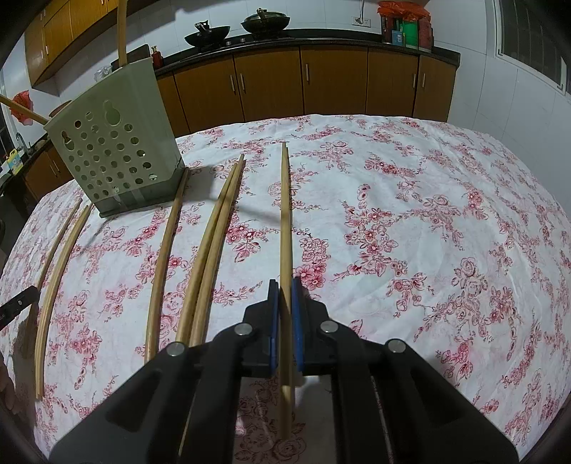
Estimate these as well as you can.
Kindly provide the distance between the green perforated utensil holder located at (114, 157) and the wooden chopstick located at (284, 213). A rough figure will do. 175 millimetres
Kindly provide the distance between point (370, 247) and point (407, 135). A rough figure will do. 234 millimetres
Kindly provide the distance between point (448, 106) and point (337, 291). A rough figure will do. 1882 millimetres
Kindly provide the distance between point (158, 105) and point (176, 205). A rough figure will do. 104 millimetres
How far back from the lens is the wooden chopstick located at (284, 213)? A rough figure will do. 172 millimetres
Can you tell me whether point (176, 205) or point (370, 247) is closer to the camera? point (370, 247)
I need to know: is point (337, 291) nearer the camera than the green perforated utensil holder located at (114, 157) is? yes
